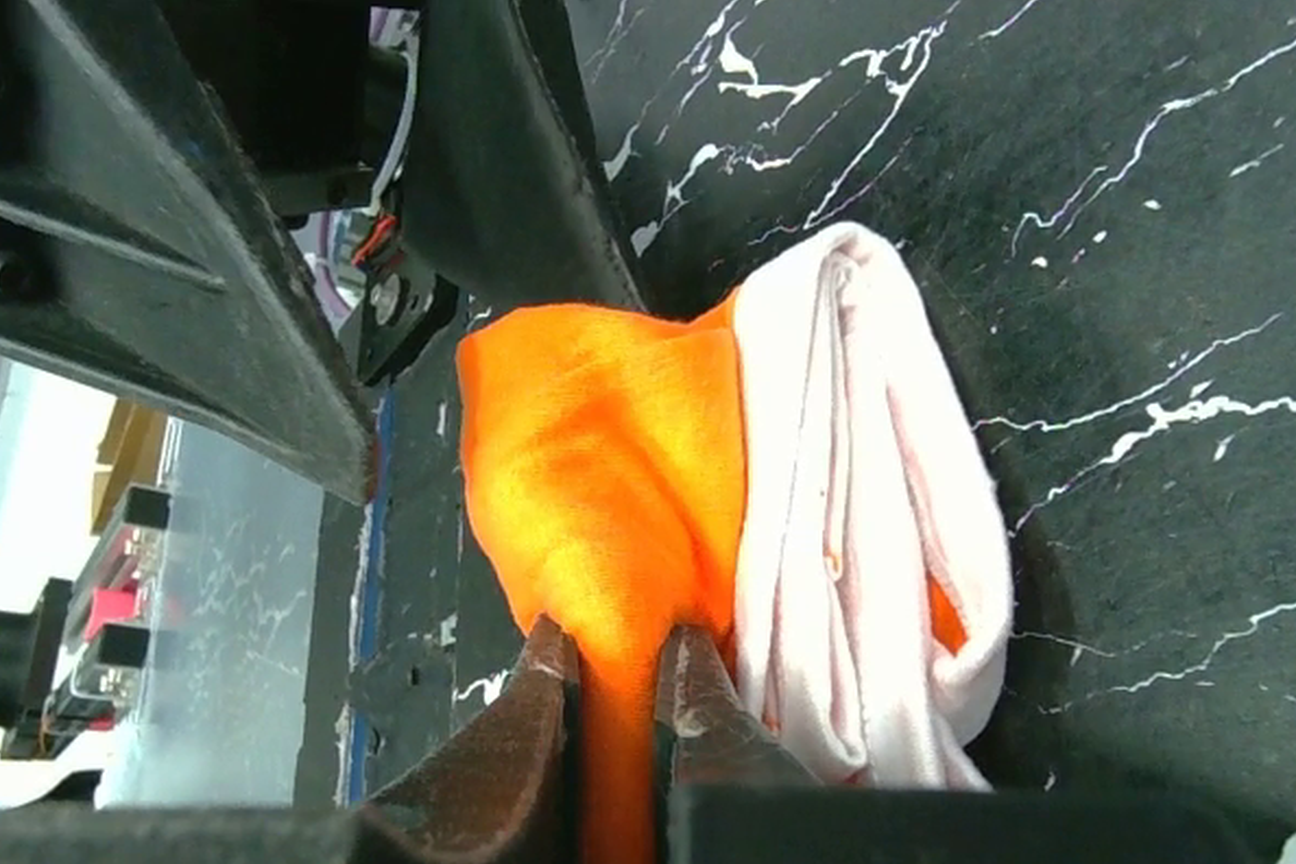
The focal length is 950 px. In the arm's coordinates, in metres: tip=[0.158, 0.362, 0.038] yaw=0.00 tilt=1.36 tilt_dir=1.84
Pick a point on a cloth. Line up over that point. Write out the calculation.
Cloth: at (732, 483)
Spot straight below the gripper: (634, 643)
Gap right in the picture ~ 0.020 m
Gap up in the picture ~ 0.022 m
Picture right, in the arm's axes = (cos(yaw), sin(yaw)) = (cos(0.00), sin(0.00)) = (1.000, 0.000)
Picture up, in the arm's axes = (-sin(yaw), cos(yaw)) = (0.000, 1.000)
Move = gap right * picture right + gap up * picture up = 0.020 * (1.000, 0.000) + 0.022 * (0.000, 1.000) = (0.020, 0.022) m
Goal = tip + move = (0.158, 0.362) + (0.020, 0.022) = (0.178, 0.384) m
Distance to move = sqrt(0.020**2 + 0.022**2) = 0.030 m
Lined up before the move (within 0.02 m)? 0.030 >= 0.02, so no
